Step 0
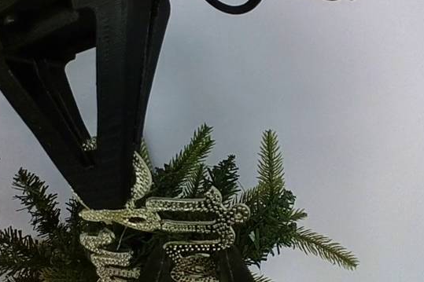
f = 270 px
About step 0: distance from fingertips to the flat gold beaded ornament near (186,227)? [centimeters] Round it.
The gap is 2 centimeters.
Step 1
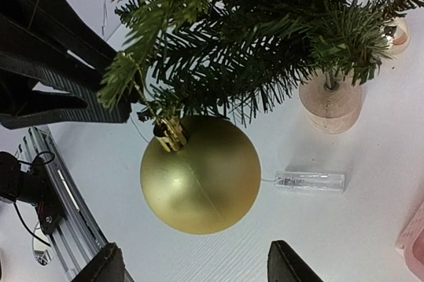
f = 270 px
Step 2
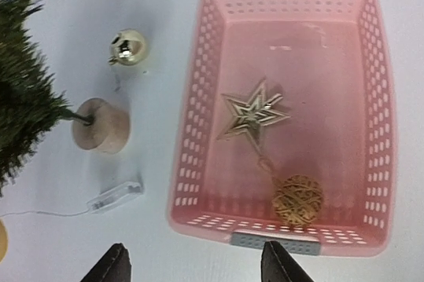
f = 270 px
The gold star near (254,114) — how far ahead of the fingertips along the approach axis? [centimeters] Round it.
The gold star near (254,114): 23 centimeters.
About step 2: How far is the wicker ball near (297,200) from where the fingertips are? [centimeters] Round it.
It measures 18 centimeters.
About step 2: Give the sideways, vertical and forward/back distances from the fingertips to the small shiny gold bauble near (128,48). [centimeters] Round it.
10 centimeters to the left, 1 centimeter up and 33 centimeters forward in the gripper frame.
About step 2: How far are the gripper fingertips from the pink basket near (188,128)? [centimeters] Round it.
19 centimeters away.
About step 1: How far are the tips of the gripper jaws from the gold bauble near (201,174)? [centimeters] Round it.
Around 3 centimeters, I'd say.
